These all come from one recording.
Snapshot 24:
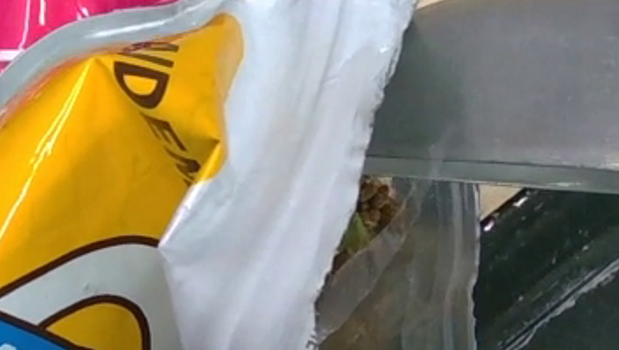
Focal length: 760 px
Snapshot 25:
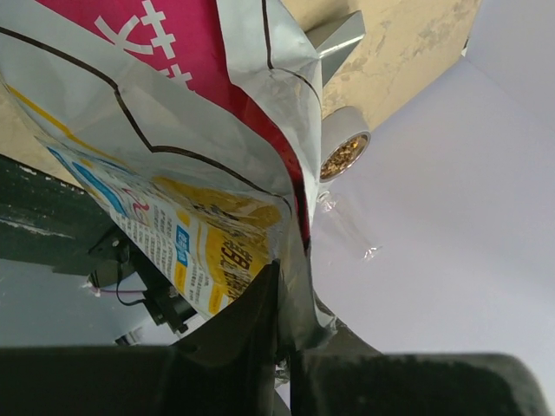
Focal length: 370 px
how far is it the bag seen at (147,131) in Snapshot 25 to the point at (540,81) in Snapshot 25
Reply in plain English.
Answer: About 34.0 inches, straight-line.
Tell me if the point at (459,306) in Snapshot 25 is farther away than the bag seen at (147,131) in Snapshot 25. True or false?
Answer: true
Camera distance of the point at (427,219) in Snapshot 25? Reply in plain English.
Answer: Close to 31.4 inches.
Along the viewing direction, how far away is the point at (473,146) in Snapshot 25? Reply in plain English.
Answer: 32.1 inches or so.
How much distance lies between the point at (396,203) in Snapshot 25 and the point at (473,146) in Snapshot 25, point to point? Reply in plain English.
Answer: About 8.7 inches apart.
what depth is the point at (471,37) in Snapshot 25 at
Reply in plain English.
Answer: That's 31.5 inches.
